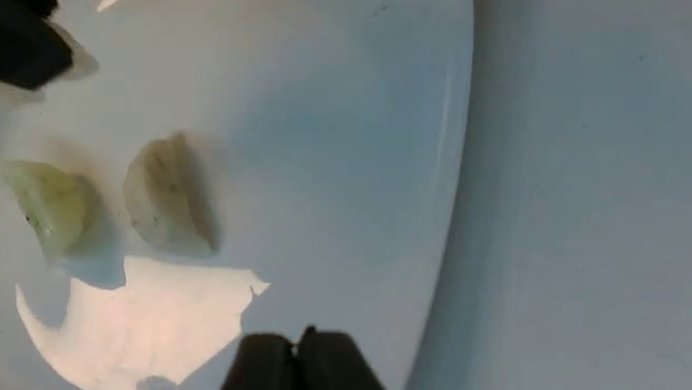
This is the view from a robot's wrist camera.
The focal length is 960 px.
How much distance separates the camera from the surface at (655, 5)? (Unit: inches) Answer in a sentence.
The surface at (655, 5) sits 14.4 in from the camera.

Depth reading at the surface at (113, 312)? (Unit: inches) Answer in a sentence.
The camera is separated from the surface at (113, 312) by 15.9 in.

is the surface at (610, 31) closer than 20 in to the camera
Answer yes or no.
yes

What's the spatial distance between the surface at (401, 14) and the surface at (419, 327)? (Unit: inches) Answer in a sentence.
A straight line from the surface at (401, 14) to the surface at (419, 327) would be 5.1 in long.

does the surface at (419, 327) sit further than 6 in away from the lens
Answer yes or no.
yes

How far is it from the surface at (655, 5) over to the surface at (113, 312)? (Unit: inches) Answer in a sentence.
The Euclidean distance from the surface at (655, 5) to the surface at (113, 312) measures 9.8 in.

